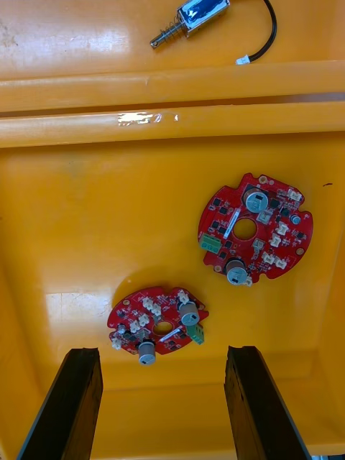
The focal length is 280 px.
> If you stood in front of the camera looking at it, would the yellow bin at [106, 165] be on your right?
A. no
B. yes
B
> Is the part of the yellow bin at [106, 165] lost if only the left half of the frame is kept?
A. yes
B. no
B
